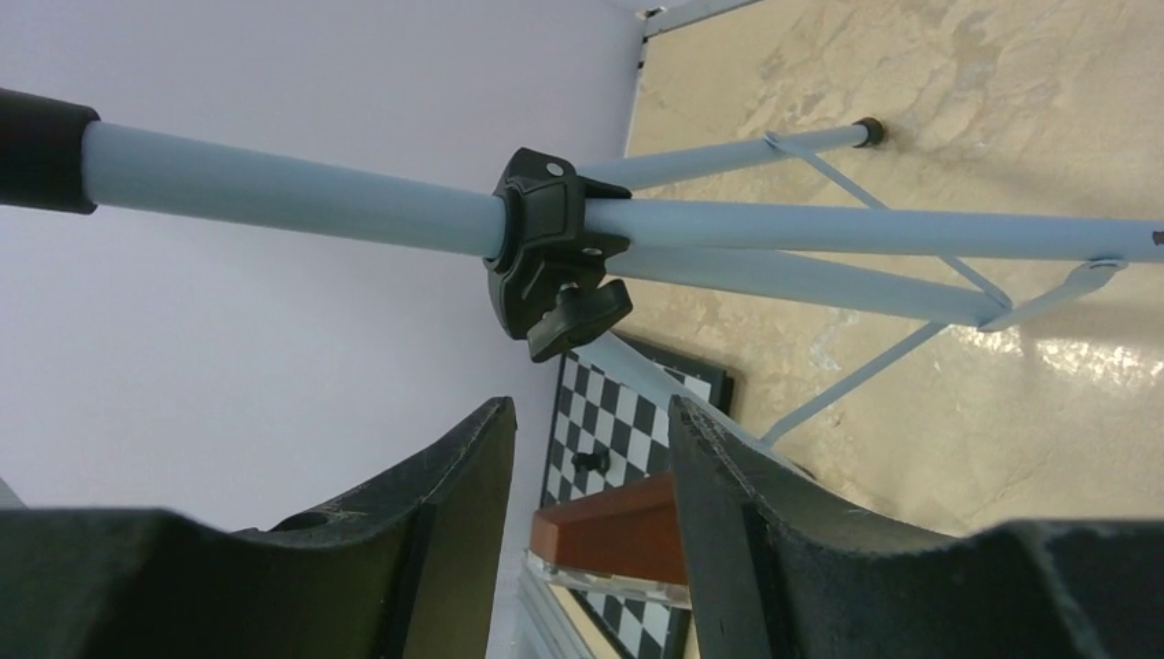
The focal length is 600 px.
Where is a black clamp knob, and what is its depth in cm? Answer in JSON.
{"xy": [555, 305], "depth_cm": 16.6}
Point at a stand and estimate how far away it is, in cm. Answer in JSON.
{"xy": [559, 229], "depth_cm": 15.5}
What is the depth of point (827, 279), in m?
0.221
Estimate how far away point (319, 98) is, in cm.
59.7
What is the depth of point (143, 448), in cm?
60.1
